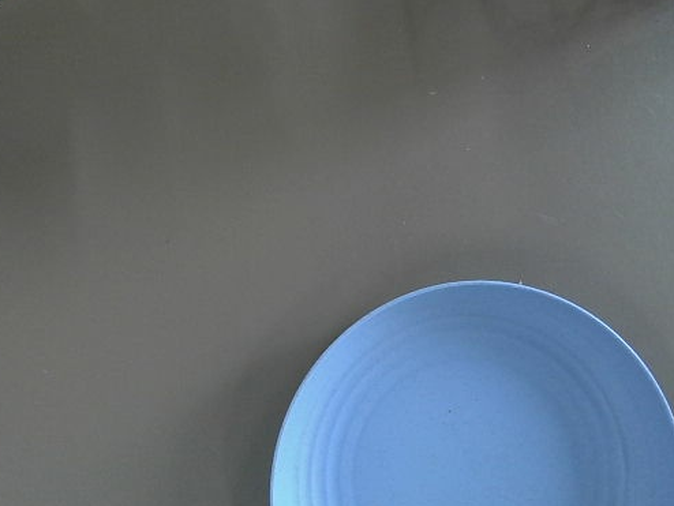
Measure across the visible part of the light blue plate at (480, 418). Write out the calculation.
Real size ≈ 20.8 cm
Opposite edges: (289, 407), (670, 407)
Size in pixels = 670 - 289 = 381 px
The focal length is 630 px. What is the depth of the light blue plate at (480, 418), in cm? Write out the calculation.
Depth = focal length * real size / size in pixels = 630 * 20.8 / 381 = 34.4 cm
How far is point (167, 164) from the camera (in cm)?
36.8
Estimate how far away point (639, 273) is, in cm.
37.8
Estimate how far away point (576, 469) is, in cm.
36.1
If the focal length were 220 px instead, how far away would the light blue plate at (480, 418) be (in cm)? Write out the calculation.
Depth = focal length * real size / size in pixels = 220 * 20.8 / 381 = 12.0 cm
